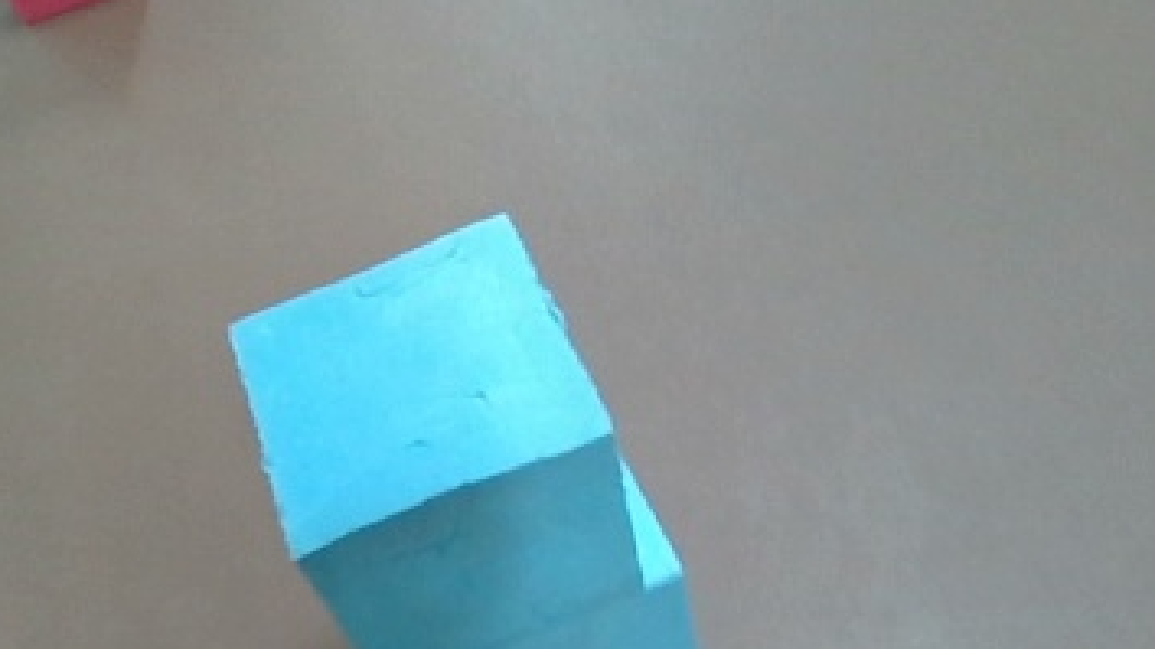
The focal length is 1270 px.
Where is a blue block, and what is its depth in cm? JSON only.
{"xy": [435, 428], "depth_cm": 22.5}
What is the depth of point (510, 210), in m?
0.412
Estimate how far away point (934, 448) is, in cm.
33.2
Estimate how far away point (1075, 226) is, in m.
0.357
